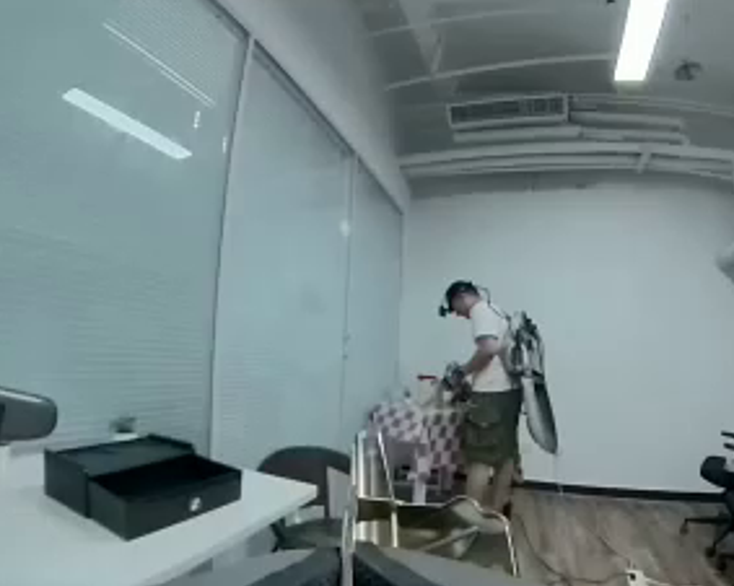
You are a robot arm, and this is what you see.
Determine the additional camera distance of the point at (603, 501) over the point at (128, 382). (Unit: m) 1.64 m
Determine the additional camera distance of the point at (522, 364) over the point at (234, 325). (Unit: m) 0.81 m
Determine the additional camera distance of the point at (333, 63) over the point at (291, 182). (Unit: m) 0.37 m
